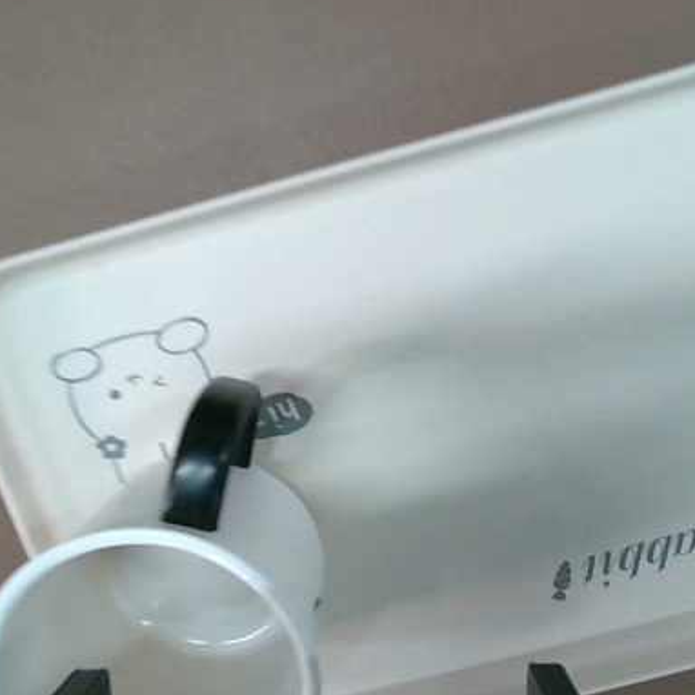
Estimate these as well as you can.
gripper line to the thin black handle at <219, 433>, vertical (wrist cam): up: 54mm
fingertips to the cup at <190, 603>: 127mm
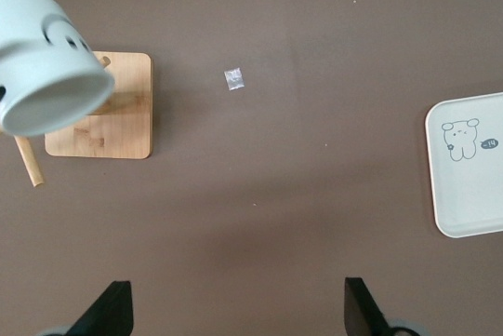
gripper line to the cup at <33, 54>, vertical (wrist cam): up: 124mm
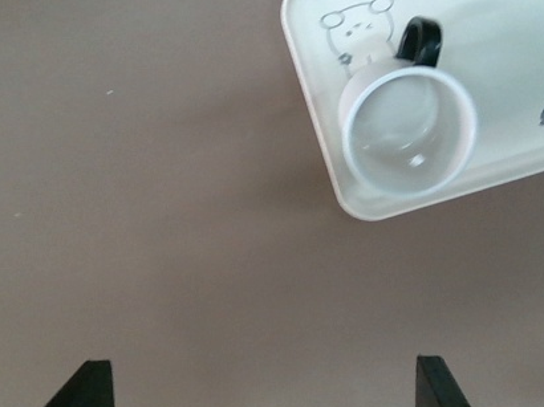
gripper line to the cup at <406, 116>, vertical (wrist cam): up: 88mm
